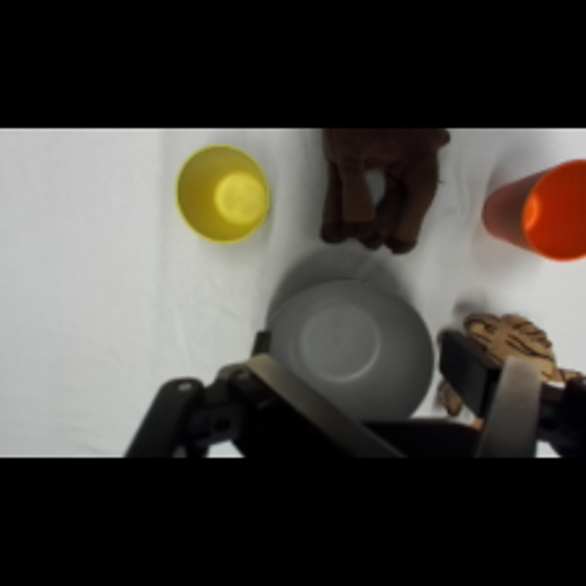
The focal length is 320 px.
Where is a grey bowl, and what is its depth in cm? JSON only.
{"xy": [351, 344], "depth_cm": 36.8}
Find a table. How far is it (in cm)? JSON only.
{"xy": [92, 289], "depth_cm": 36.5}
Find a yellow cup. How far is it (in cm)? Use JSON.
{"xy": [223, 192], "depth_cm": 33.6}
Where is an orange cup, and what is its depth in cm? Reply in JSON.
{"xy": [540, 210], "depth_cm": 32.6}
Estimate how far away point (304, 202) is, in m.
0.337
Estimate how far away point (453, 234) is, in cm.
34.1
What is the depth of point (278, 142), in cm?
32.4
